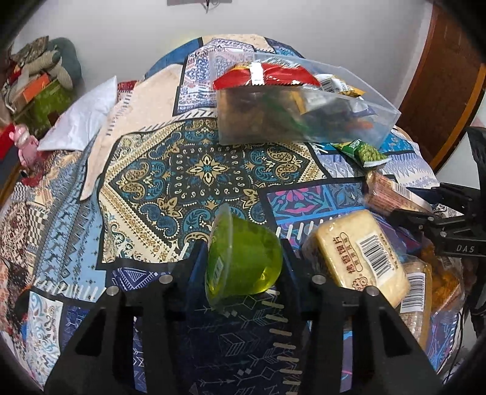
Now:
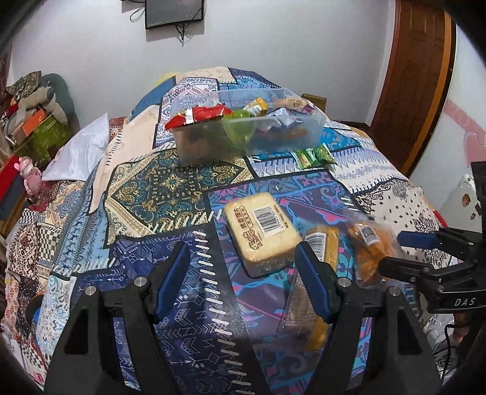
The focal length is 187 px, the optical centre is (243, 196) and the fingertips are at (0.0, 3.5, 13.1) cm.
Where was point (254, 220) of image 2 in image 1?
[363, 258]
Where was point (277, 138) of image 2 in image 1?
[339, 126]
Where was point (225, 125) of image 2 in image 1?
[298, 95]
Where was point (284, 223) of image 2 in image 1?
[394, 263]
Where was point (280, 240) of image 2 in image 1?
[392, 290]
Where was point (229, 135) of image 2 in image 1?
[296, 110]
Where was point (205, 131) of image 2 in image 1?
[265, 98]
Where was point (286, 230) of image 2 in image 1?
[397, 273]
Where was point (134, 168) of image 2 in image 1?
[145, 141]
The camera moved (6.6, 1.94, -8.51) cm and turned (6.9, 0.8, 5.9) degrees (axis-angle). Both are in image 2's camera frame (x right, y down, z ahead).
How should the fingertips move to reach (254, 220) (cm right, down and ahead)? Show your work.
In image 1: (363, 258)
Lens distortion: too large to triangulate
Estimated depth ≈ 17.4 cm
Right of the camera = (x − centre x) × depth / focal length = (254 − 243) × 17.4 / 187 = 1.0 cm
Down from the camera = (y − centre y) × depth / focal length = (220 − 196) × 17.4 / 187 = 2.2 cm
Offset = (right, down, depth) − fingertips = (1.0, 2.2, 17.4) − (0.0, 3.5, 13.1) = (1.0, -1.3, 4.3) cm
Is that point where the fingertips would close? no
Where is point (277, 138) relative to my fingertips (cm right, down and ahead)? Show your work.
In image 1: (339, 126)
Lens distortion: too large to triangulate
Estimated depth ≈ 29.5 cm
Right of the camera ≈ 5.6 cm
Down from the camera ≈ -9.5 cm
Offset = (right, down, depth) − fingertips = (5.6, -9.5, 29.5) − (0.0, 3.5, 13.1) = (5.6, -13.0, 16.4) cm
Is that point where the fingertips would close? no
